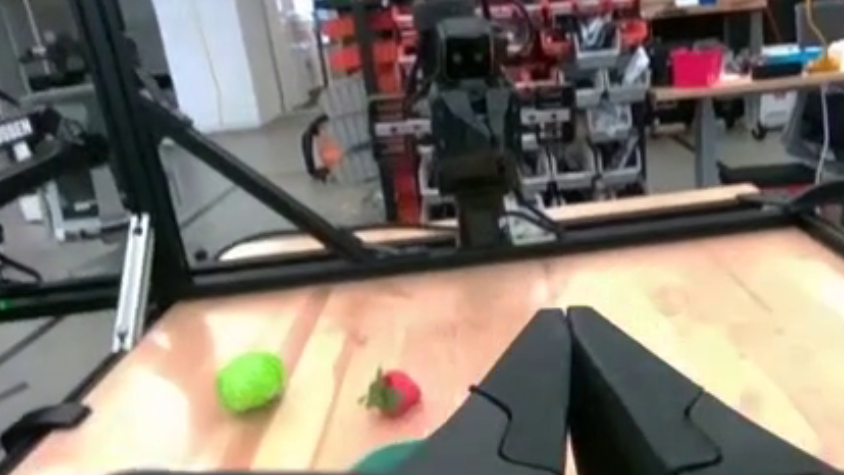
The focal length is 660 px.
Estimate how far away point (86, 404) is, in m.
0.56
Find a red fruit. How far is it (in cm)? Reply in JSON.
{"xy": [394, 398], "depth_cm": 49.2}
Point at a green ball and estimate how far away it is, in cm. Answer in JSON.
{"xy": [247, 382], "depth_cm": 51.1}
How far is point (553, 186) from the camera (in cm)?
232.4
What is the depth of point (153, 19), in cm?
503.8
